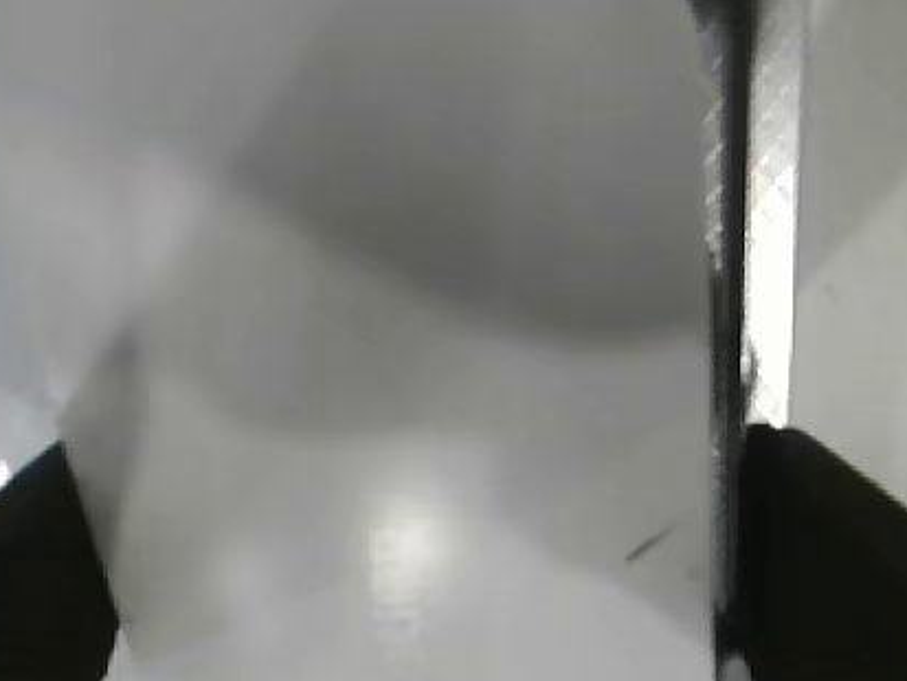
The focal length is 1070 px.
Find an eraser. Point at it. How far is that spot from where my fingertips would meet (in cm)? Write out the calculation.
Where the fingertips would meet: at (425, 500), depth ≈ 12.1 cm
Eraser: at (389, 405), depth ≈ 9.5 cm
Ahead = object depth - fingertip depth = 9.5 - 12.1 = -2.6 cm
Right of the fingertips ≈ -0.3 cm
Down from the fingertips ≈ -1.4 cm
Distance = √(ahead² + right² + down²) = √((-2.6)² + (-0.3)² + (-1.4)²) = 3.0 cm
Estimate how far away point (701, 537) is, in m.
0.099
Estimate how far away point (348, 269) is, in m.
0.091
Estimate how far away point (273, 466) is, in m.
0.099
